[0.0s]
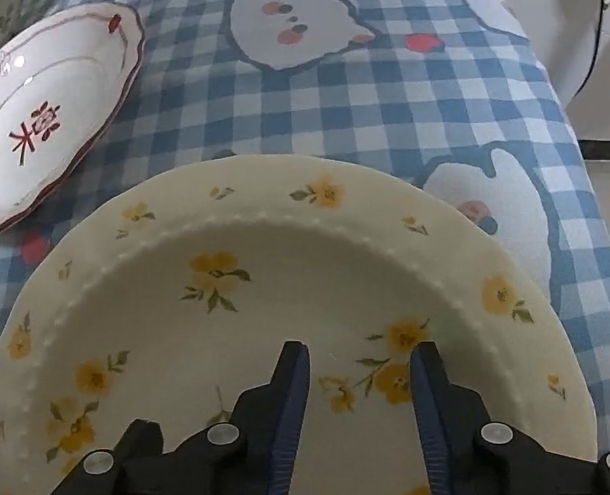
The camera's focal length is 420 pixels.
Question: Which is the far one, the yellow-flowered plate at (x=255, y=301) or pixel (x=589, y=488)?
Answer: The yellow-flowered plate at (x=255, y=301) is further.

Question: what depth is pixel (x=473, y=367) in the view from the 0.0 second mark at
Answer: 10.9 cm.

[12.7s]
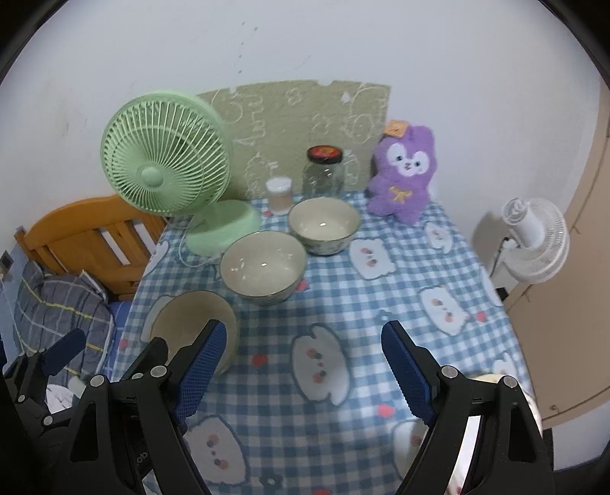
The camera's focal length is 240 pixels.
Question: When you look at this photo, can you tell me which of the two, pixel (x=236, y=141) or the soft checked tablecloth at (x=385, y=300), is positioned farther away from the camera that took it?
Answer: That's pixel (x=236, y=141).

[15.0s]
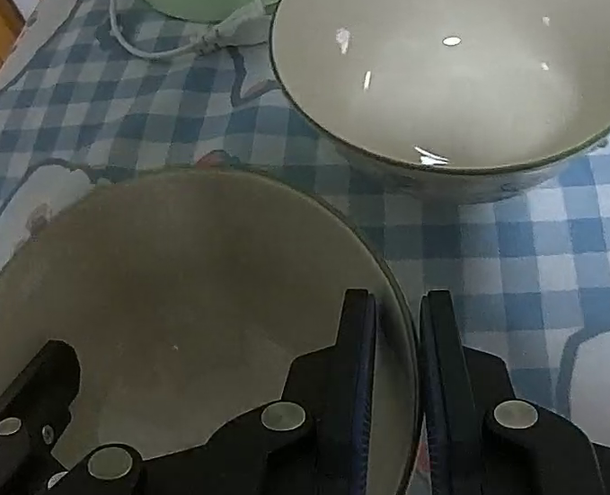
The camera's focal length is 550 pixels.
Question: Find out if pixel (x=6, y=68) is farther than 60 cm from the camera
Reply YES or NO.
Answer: NO

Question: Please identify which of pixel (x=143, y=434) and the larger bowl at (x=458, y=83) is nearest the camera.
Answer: Pixel (x=143, y=434) is closer to the camera.

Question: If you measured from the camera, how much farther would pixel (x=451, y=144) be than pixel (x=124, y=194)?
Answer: Approximately 3.7 cm.

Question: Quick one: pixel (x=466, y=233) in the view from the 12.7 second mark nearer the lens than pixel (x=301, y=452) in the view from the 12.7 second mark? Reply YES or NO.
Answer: NO

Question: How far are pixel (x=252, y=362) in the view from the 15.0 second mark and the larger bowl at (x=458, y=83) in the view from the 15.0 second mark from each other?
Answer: Approximately 13.1 cm.

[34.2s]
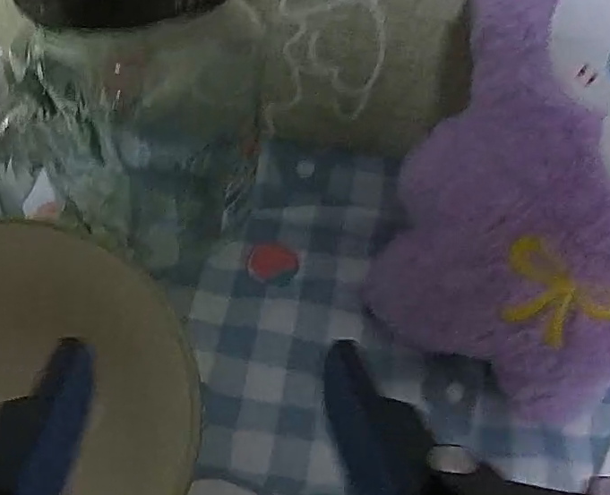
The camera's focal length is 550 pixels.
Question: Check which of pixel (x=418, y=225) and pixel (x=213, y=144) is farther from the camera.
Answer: Pixel (x=418, y=225) is more distant.

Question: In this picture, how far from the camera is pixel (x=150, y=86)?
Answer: About 14.7 cm from the camera.

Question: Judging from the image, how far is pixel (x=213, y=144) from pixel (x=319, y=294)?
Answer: I get 8.8 cm.

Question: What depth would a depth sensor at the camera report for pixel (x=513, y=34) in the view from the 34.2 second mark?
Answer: Roughly 16.0 cm from the viewpoint.

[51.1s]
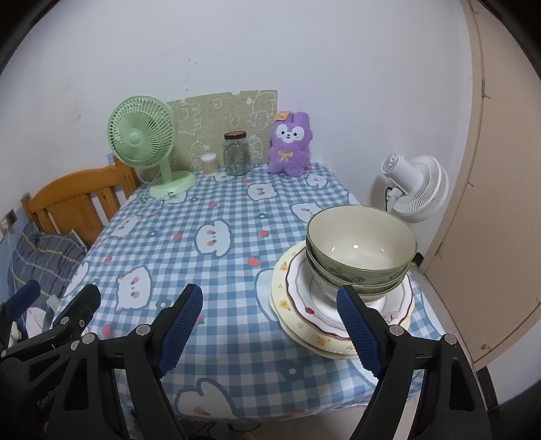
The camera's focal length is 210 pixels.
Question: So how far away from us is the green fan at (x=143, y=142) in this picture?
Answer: About 43.2 cm from the camera.

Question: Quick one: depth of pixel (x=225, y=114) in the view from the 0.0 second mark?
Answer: Depth: 20.2 cm.

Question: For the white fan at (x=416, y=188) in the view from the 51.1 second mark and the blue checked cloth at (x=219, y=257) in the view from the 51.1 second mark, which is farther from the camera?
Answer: The white fan lies farther out.

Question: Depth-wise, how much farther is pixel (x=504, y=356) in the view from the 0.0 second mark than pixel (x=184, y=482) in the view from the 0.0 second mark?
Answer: 4.0 cm more distance.

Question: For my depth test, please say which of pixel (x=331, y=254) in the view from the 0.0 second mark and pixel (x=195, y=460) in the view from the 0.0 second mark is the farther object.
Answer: Probably pixel (x=331, y=254) in the view from the 0.0 second mark.

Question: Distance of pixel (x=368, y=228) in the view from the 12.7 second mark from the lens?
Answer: It's 47.6 cm away.

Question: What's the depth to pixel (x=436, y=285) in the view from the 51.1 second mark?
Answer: Looks like 103.5 cm.

